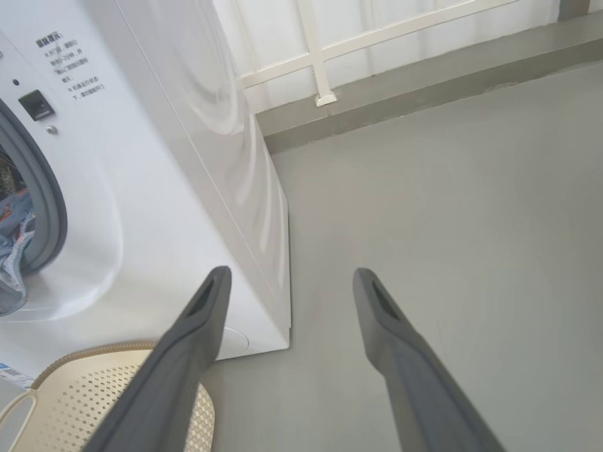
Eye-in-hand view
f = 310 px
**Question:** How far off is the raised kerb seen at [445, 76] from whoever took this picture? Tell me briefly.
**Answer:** I'd estimate 932 mm.

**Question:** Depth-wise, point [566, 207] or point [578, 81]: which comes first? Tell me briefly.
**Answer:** That would be point [566, 207].

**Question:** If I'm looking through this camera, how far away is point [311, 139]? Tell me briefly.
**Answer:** That's 1006 mm.

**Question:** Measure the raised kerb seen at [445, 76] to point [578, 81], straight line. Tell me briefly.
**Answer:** Around 351 mm, point to point.

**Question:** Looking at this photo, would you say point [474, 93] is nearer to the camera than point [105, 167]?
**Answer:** nope

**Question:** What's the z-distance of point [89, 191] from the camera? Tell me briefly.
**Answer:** Approximately 299 mm.

